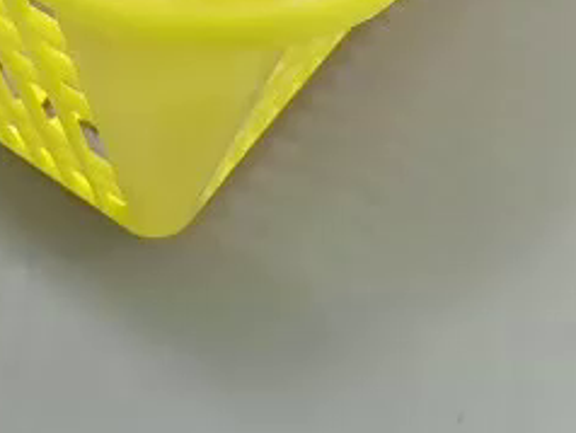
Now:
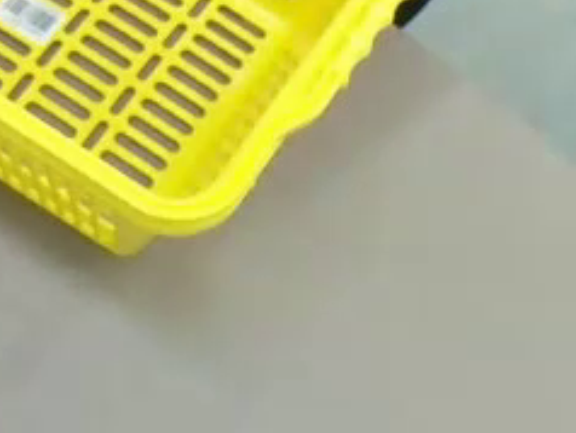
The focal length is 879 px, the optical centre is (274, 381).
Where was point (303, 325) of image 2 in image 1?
[477, 383]
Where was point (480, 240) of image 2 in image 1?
out of view
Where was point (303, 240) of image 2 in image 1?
[477, 233]
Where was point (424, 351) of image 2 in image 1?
out of view
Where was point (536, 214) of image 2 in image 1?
out of view
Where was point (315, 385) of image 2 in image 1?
out of view
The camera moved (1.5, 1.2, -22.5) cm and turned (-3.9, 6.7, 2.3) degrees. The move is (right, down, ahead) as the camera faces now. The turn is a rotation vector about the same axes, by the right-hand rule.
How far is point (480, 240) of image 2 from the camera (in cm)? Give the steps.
Same point in image 1: out of view, so can't triangulate
Depth ≈ 53.8 cm
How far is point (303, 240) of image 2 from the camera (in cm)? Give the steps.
Same point in image 1: (477, 233)
Lens distortion: too large to triangulate
Depth ≈ 50.9 cm
